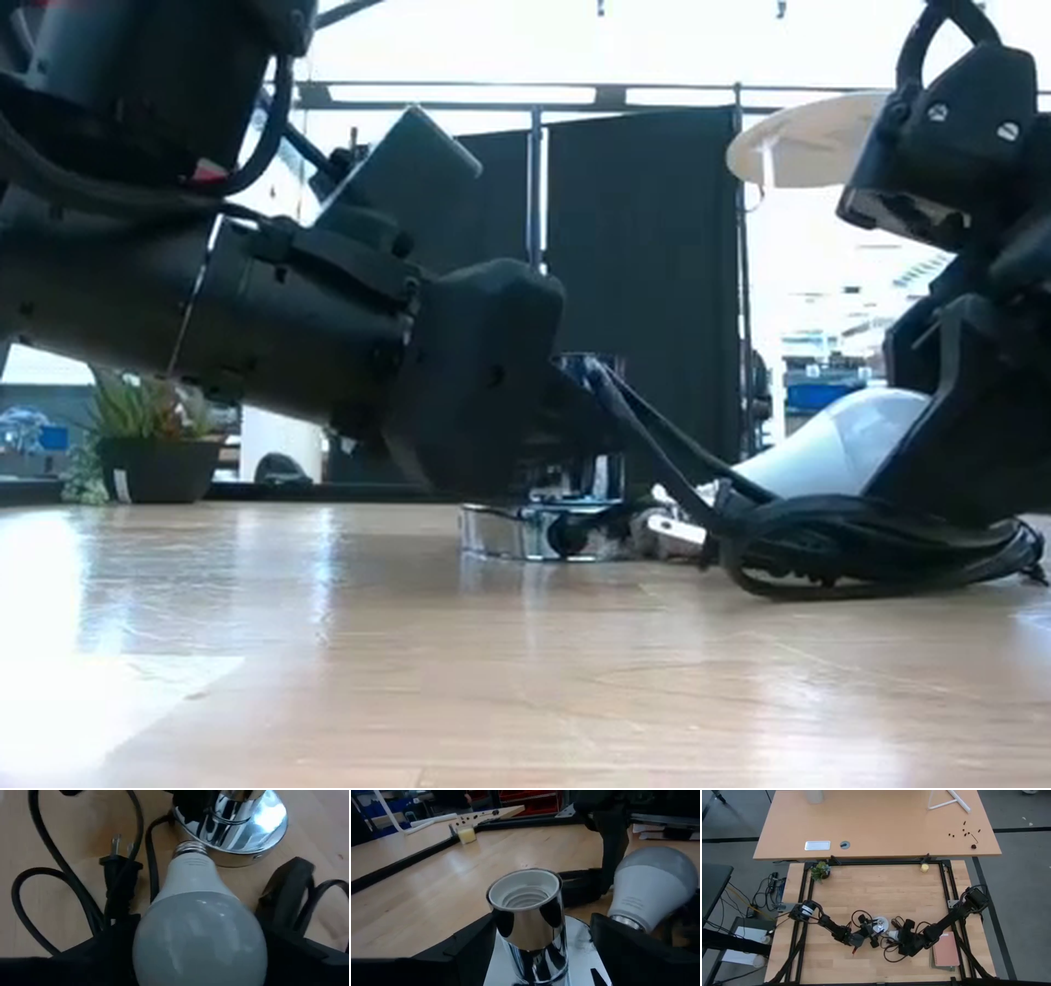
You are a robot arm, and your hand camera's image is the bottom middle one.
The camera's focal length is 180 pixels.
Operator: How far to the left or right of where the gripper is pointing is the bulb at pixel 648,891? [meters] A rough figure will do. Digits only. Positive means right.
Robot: 0.08
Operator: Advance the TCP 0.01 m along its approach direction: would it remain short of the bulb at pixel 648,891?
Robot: yes
